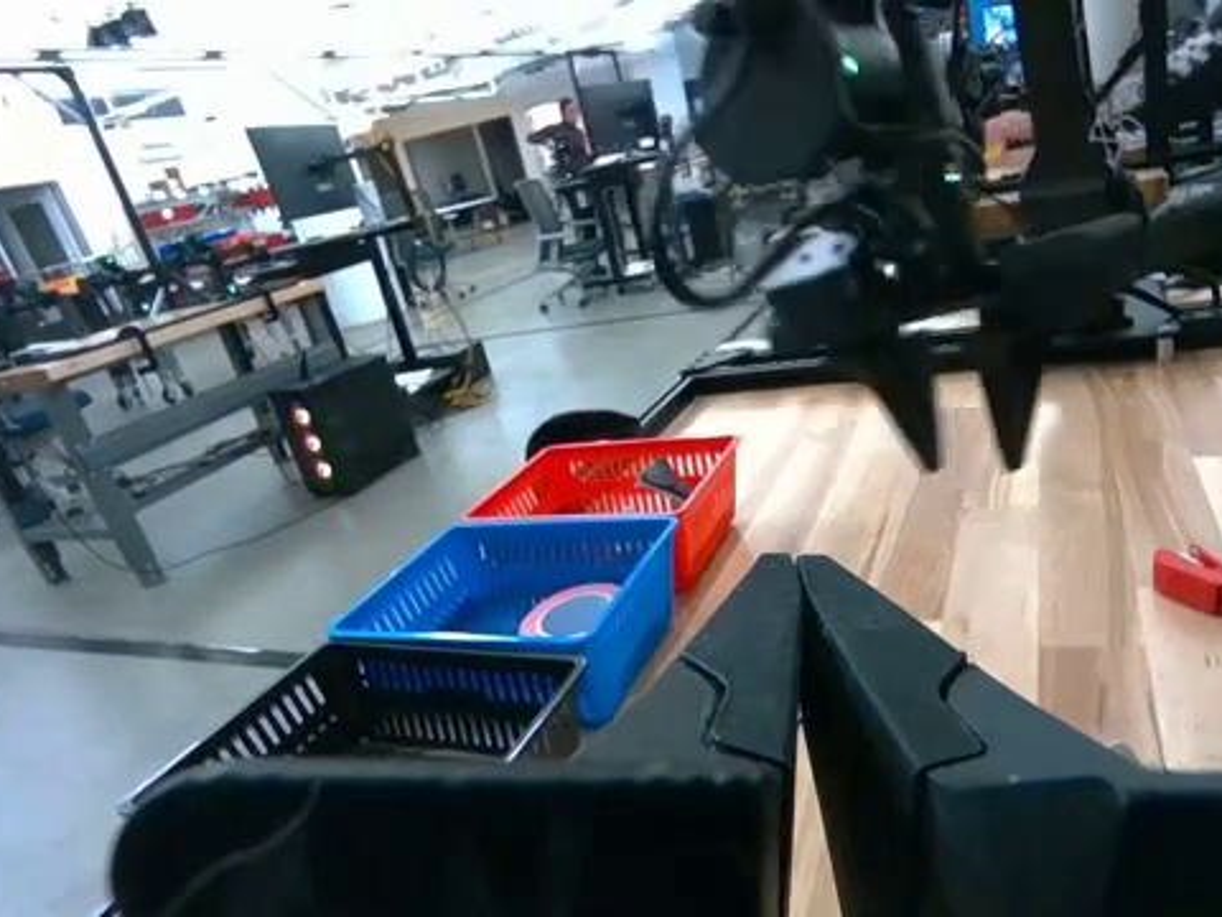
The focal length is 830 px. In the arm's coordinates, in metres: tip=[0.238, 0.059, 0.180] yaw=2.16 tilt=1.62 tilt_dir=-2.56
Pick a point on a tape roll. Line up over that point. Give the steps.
Tape roll: at (568, 612)
Where the gripper would land: below the image
Error right in the image ≈ -0.122 m
Error up in the image ≈ 0.300 m
Image right, in the arm's axes = (cos(yaw), sin(yaw)) = (cos(2.16), sin(2.16)) = (-0.556, 0.831)
Image up, in the arm's axes = (-sin(yaw), cos(yaw)) = (-0.831, -0.556)
Move = error right * image right + error up * image up = -0.122 * (-0.556, 0.831) + 0.300 * (-0.831, -0.556) = (-0.181, -0.268) m
Goal = tip + move = (0.238, 0.059) + (-0.181, -0.268) = (0.057, -0.209) m
Distance to move = sqrt((-0.181)^2 + (-0.268)^2) = 0.323 m
Lined up before moving (within 0.02 m)? 0.323 >= 0.02, so no
